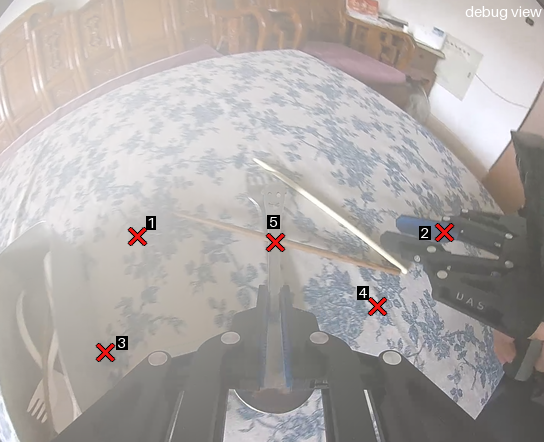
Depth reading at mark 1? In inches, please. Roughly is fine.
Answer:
~8 inches
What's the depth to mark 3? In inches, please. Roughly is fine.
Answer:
~5 inches
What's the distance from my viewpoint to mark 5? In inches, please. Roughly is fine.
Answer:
~8 inches
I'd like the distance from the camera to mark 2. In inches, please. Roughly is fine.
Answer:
~6 inches
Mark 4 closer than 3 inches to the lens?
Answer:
No
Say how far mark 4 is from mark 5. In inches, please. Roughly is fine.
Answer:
~4 inches
